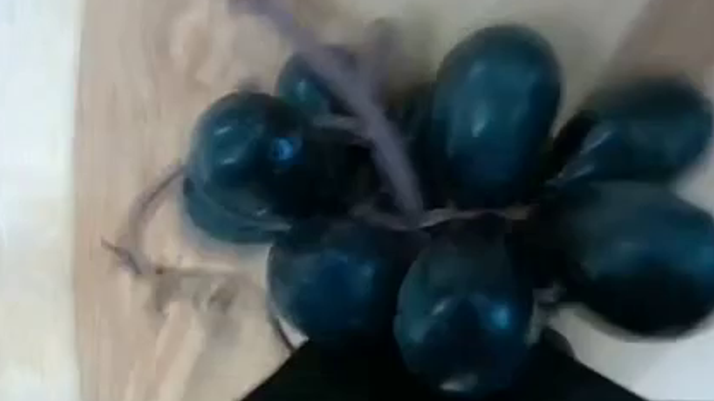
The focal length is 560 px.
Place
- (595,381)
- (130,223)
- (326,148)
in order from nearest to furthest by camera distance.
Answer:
(595,381), (326,148), (130,223)

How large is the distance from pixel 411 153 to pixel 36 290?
0.402 feet

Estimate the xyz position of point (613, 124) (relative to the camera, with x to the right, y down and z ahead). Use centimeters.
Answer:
(3.7, -1.1, 8.1)

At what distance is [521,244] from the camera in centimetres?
8.0

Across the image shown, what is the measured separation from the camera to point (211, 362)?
150 millimetres

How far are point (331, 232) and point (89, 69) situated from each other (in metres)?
0.067

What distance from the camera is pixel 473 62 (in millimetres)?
80

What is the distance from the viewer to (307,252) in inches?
3.15

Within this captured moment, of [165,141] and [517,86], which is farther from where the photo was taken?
[165,141]

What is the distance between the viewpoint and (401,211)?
0.286 feet

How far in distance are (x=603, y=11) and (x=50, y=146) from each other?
0.116 metres

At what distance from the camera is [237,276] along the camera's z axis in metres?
0.131

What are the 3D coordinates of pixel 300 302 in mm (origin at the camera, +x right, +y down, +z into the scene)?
(-8, 15, 79)

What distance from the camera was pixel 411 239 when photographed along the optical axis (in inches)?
3.25

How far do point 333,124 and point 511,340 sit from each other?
43mm

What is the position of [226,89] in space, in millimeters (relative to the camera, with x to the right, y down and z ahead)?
(-25, -21, 106)

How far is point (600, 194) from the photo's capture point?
7.6cm

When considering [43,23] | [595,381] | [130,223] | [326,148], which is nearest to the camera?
[595,381]

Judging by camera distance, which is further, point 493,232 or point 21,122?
point 21,122

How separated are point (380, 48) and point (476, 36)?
18mm

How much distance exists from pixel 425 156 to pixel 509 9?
0.026m

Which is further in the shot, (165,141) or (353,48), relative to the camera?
(165,141)

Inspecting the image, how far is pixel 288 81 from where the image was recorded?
9.3cm
